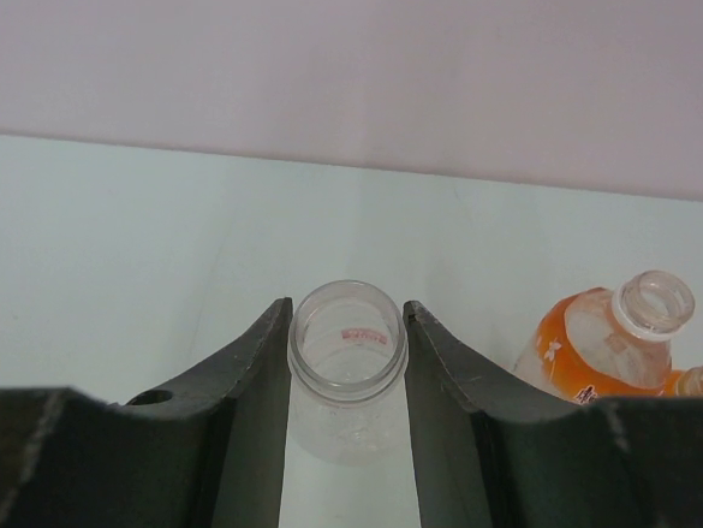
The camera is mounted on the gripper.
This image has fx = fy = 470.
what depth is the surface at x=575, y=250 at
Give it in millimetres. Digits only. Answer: 490
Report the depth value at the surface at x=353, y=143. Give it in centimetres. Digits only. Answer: 54.0
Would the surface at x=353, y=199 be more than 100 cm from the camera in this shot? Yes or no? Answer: No.
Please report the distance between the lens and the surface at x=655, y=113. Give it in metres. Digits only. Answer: 0.461
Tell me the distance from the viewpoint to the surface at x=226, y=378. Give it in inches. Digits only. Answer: 3.4
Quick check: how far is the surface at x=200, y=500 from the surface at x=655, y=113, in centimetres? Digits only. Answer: 54.4
